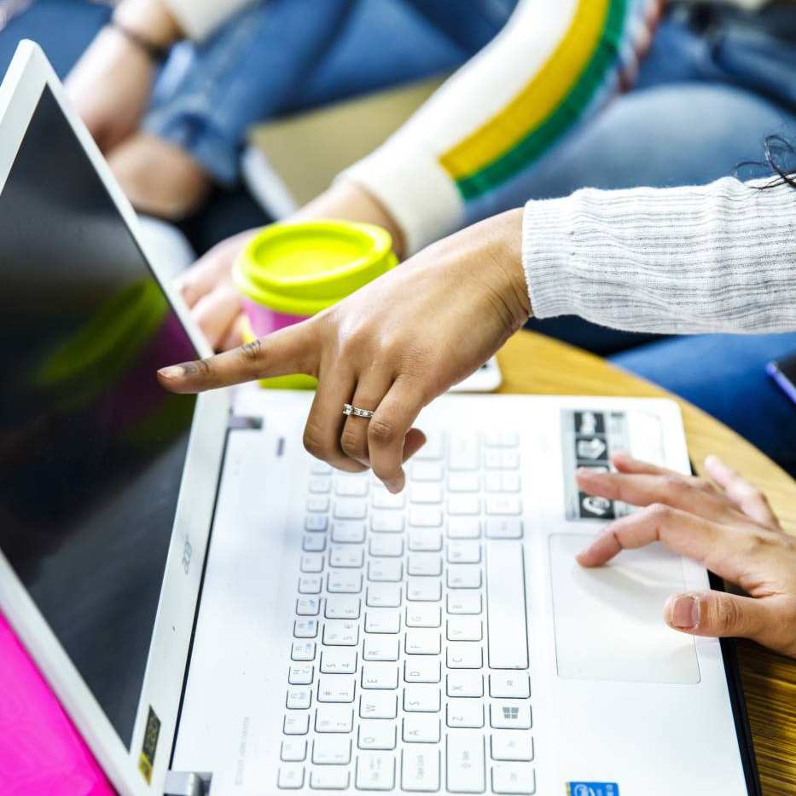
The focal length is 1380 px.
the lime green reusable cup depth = 80.2 cm.
